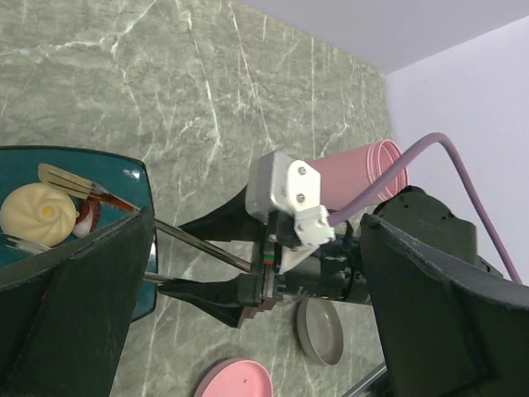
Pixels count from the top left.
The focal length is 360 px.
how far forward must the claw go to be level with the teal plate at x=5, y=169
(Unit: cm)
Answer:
Around 12 centimetres
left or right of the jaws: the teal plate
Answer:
Left
